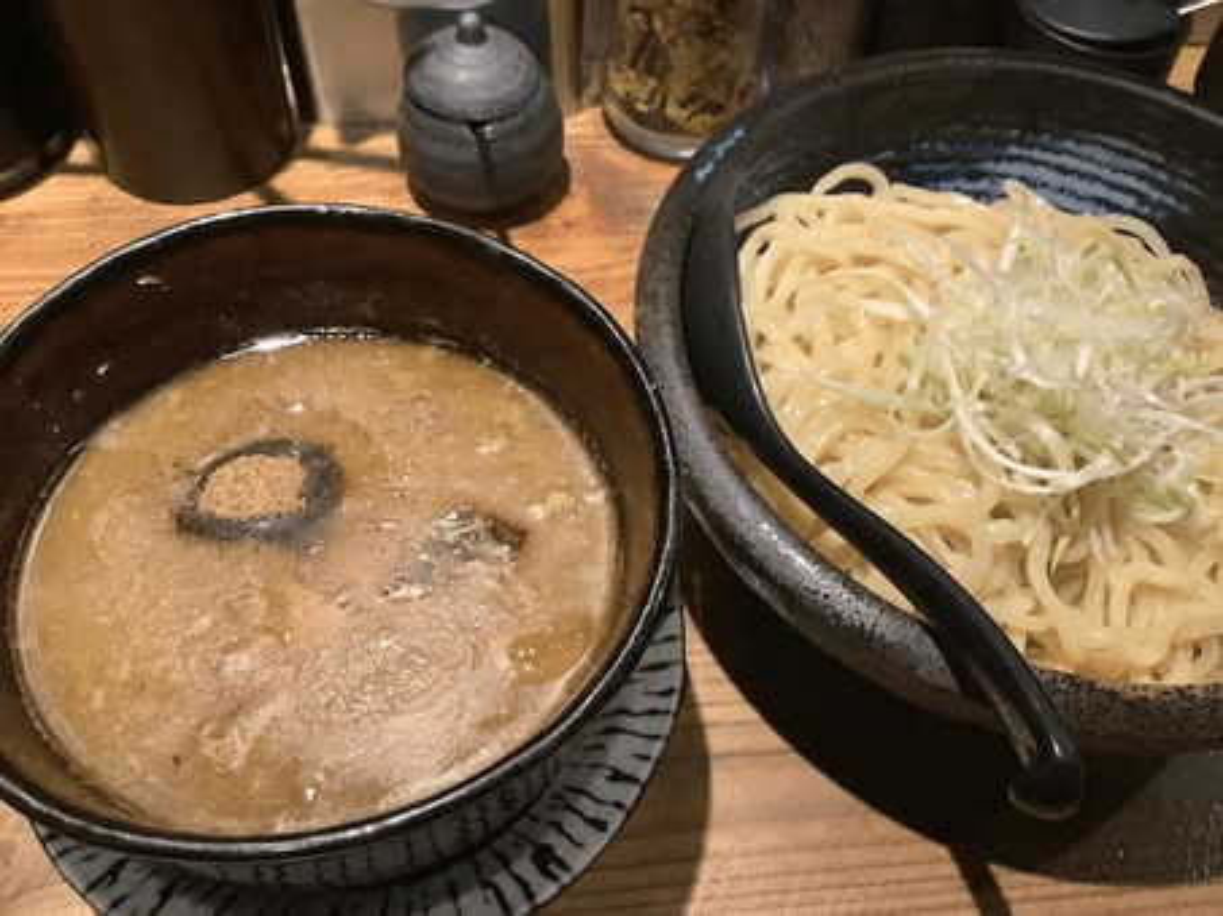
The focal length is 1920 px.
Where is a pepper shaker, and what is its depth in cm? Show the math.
Location: (479, 120)
Edge pixels: (454, 25), (503, 209)
Apparent size = sqrt((503 - 454)^2 + (209 - 25)^2) = 190 px
Physical size: about 7.8 cm
Distance = focal length * physical size / apparent size = 1920 * 7.8 / 190 = 78.8 cm
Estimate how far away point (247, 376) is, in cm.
64.2
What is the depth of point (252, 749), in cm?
56.4
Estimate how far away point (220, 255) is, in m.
0.615
